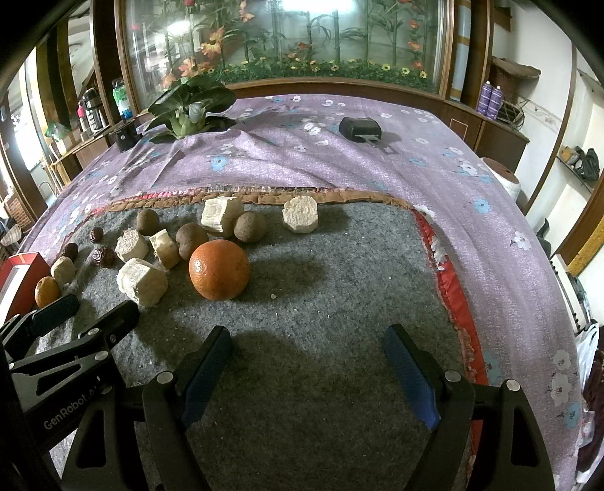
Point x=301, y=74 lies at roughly 89.0 cm from the camera.
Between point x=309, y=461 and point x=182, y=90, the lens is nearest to point x=309, y=461.
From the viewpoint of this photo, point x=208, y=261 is 11.2 cm away.
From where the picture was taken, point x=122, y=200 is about 19.9 cm away.
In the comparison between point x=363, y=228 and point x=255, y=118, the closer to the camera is point x=363, y=228.
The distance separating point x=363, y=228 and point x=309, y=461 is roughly 14.8 cm.
